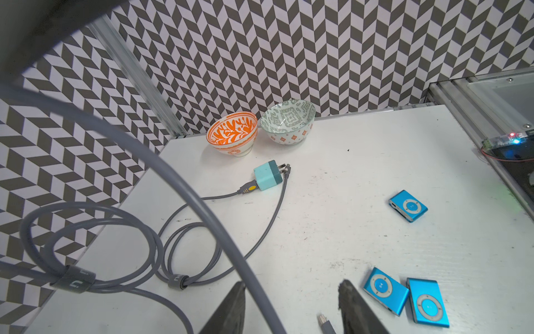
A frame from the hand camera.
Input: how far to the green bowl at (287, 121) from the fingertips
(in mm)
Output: 379
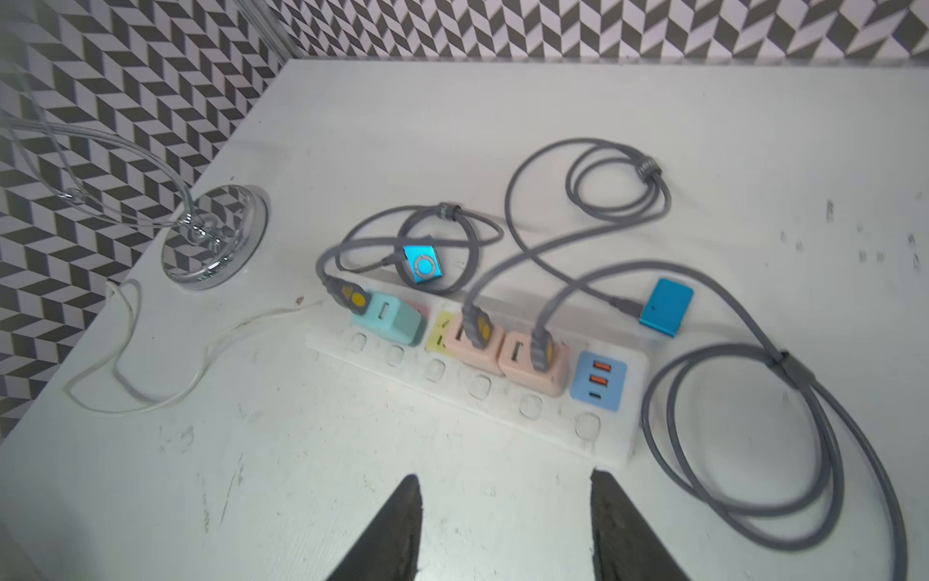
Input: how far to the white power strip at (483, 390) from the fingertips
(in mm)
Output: 164
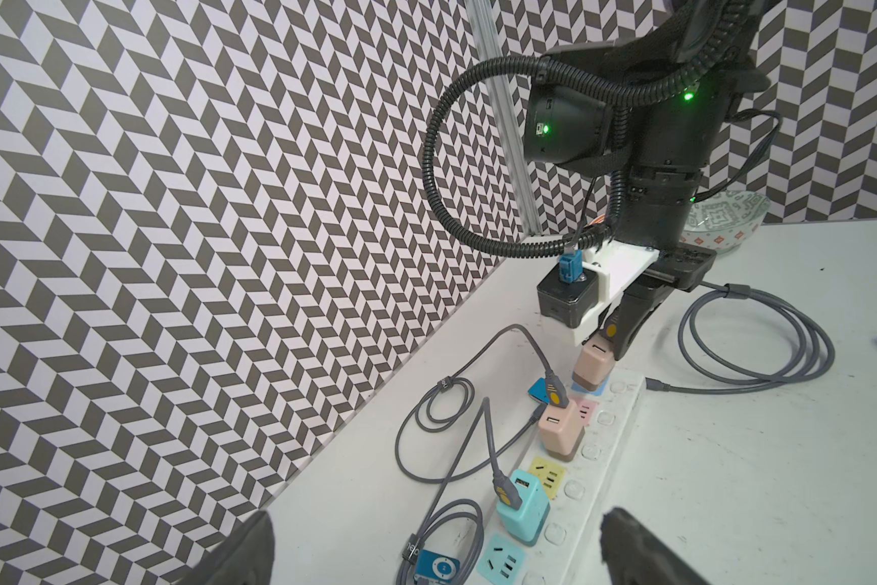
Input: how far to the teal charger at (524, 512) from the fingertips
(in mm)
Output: 230
